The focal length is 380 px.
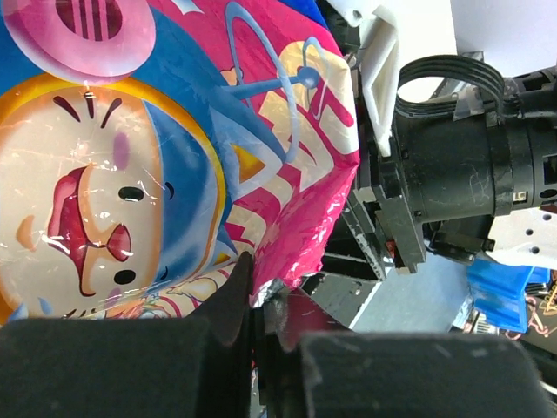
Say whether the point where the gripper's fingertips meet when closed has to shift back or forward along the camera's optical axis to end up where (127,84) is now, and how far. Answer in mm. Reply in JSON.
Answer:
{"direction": "back", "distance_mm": 29}

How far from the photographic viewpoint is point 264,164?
129 mm

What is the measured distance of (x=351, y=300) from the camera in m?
0.533

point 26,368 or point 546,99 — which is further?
point 546,99

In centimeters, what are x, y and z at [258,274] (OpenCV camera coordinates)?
(-0.6, 2.0, 11.3)

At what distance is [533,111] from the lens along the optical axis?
14.6cm

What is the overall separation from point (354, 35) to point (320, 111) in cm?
2.9

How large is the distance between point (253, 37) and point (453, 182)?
0.101m

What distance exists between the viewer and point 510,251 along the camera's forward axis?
0.419 meters

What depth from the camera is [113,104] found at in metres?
0.122

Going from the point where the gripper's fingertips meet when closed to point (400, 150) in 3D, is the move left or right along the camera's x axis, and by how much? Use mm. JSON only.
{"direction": "right", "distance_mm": 59}

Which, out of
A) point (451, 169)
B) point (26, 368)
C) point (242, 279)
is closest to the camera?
point (26, 368)

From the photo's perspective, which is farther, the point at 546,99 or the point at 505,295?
the point at 505,295

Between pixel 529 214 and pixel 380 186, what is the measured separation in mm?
353

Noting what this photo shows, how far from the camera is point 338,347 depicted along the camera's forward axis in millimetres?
32

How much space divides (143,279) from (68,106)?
69 millimetres

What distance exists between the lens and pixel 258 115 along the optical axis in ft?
0.401

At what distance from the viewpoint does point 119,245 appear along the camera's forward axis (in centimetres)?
14.0

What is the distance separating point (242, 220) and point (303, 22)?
0.228ft

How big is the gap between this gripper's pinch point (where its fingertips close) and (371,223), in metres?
0.052

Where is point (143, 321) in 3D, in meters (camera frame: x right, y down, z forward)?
(-0.012, 0.010, 0.033)

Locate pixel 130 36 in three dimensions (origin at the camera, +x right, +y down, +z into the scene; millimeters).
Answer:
(-46, -53, 113)

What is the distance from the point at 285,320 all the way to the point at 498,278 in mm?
854

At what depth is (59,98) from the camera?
0.376 feet

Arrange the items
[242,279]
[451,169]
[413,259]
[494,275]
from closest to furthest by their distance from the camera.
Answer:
[242,279], [451,169], [413,259], [494,275]

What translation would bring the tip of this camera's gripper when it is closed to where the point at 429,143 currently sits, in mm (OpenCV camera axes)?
(70, -47, 10)

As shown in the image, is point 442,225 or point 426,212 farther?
point 442,225
